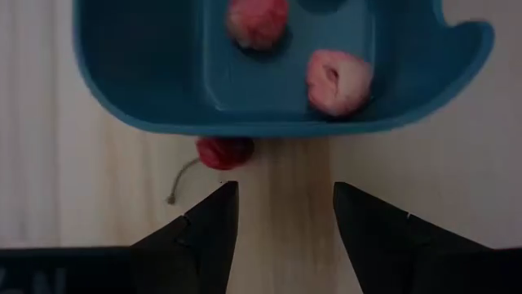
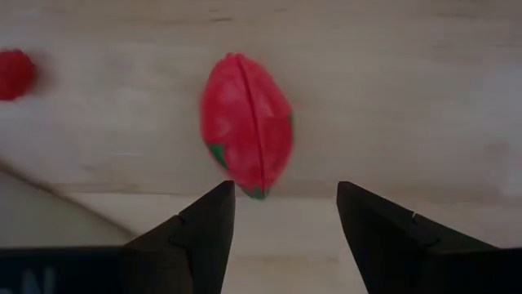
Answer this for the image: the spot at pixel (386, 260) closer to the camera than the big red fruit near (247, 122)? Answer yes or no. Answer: yes
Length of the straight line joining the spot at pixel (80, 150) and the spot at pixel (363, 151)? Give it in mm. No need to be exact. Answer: around 184 millimeters
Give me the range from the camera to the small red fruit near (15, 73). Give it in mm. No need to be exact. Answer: around 138 millimeters
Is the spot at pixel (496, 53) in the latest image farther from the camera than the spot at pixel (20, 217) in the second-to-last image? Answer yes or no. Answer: yes
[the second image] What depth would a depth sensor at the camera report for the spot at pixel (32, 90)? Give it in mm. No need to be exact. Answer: around 150 millimeters
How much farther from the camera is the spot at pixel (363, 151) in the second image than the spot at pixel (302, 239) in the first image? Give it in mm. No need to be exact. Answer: 62 millimeters
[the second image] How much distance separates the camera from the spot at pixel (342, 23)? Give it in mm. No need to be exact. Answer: around 154 millimeters
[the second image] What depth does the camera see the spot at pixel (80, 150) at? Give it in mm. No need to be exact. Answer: around 163 millimeters
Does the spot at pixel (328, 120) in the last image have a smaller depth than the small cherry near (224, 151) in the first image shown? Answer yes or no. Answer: no
